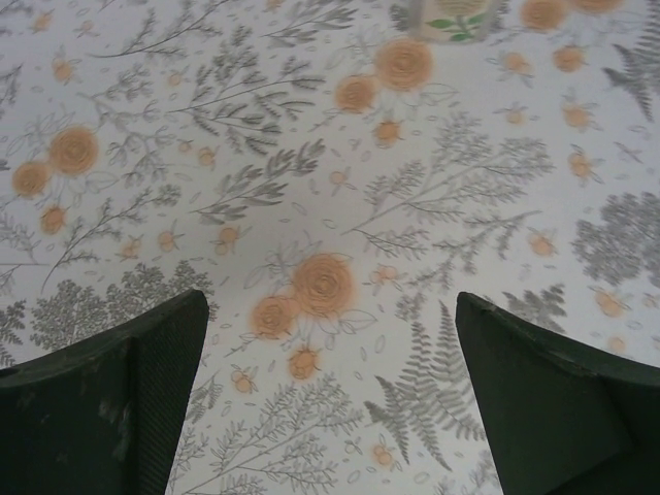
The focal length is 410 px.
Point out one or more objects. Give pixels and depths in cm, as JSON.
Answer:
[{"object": "bare patterned table", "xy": [309, 186], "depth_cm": 29.4}]

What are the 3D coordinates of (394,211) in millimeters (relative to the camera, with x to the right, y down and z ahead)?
(49, -26, 287)

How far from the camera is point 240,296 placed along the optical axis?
0.956 feet

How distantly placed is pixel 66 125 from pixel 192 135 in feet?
0.343

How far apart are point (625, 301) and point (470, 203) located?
12.1 centimetres

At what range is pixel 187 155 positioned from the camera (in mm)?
304

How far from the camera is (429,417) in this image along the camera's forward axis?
27.3 cm

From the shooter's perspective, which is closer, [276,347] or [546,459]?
[546,459]

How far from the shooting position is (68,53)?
1.053 ft

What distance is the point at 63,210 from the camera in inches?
12.17

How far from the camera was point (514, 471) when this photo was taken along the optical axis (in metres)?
0.100

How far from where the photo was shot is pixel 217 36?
31.1 cm

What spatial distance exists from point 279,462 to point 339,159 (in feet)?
0.715

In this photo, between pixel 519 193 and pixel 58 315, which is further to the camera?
pixel 58 315

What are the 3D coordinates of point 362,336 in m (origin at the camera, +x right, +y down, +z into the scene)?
(0.025, 0.062, 0.281)

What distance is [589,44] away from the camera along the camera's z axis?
286mm

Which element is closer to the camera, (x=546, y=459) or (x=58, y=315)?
(x=546, y=459)

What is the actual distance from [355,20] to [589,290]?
256 mm
